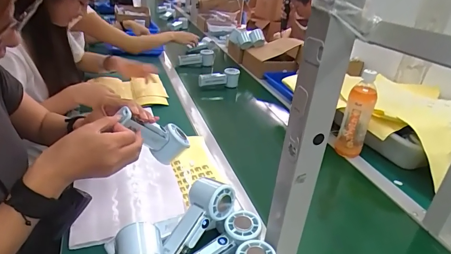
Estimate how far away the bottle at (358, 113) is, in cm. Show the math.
Edges: (370, 70), (345, 157)
Physical size ≈ 22.3 cm
Apparent size = √((370 - 345)² + (157 - 70)²) = 91 px
Focal length ≈ 320 px
Depth = focal length × physical size / apparent size = 320 × 22.3 / 91 = 78.4 cm
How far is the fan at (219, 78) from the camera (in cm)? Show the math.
Edges: (198, 77), (238, 77)
Physical size ≈ 14.8 cm
Apparent size = 238 - 198 = 40 px
Depth = focal length × physical size / apparent size = 320 × 14.8 / 40 = 118.4 cm
